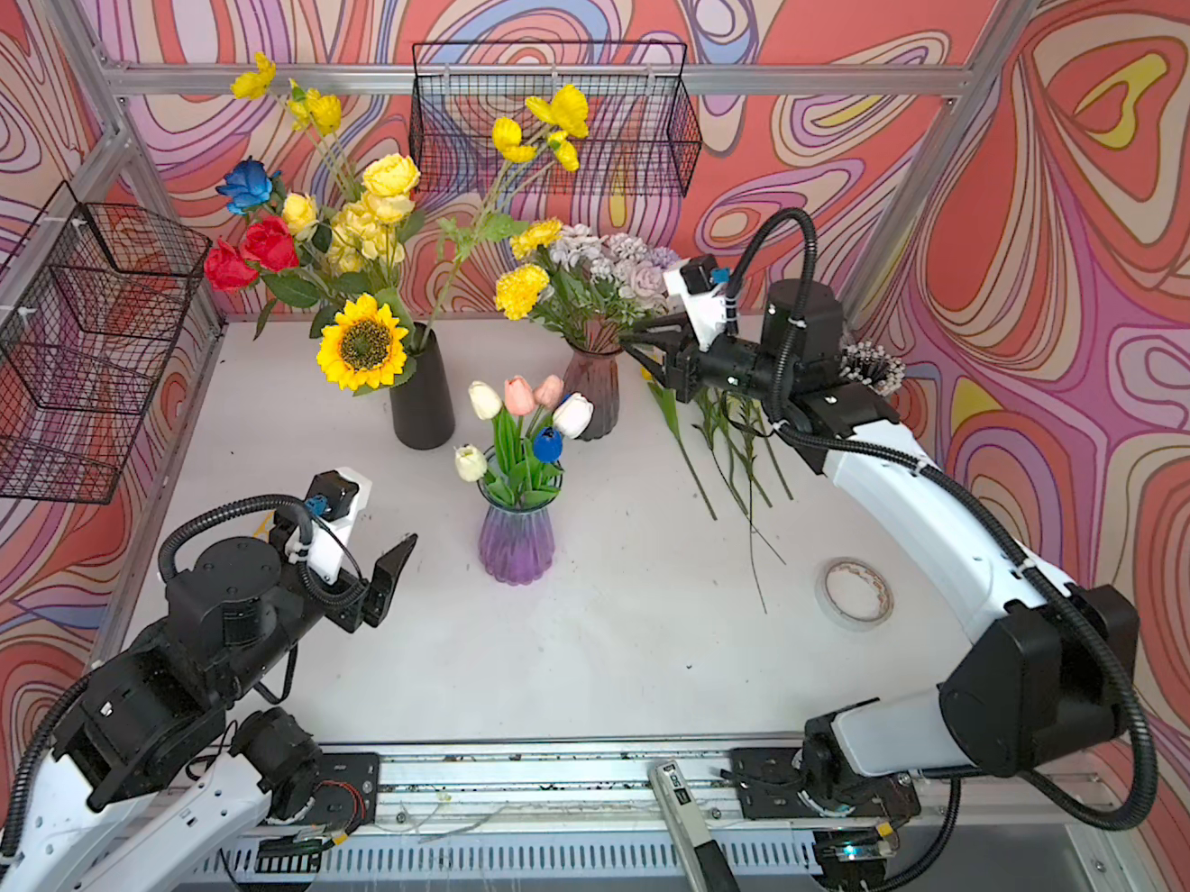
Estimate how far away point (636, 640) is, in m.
0.854
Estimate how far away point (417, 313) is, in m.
1.263
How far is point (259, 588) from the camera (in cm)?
45.1
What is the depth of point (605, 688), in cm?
82.3
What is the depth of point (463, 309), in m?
1.262
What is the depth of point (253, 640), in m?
0.469
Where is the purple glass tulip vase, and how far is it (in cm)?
(515, 550), 96.5 cm
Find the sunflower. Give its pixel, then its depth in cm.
(361, 350), 66.7 cm
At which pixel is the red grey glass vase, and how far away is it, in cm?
(590, 373), 97.0 cm
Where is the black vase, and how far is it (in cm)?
(418, 421), 103.2 cm
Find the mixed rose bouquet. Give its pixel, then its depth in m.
(289, 254), 0.694 m
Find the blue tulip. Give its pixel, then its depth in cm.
(550, 442), 67.2 cm
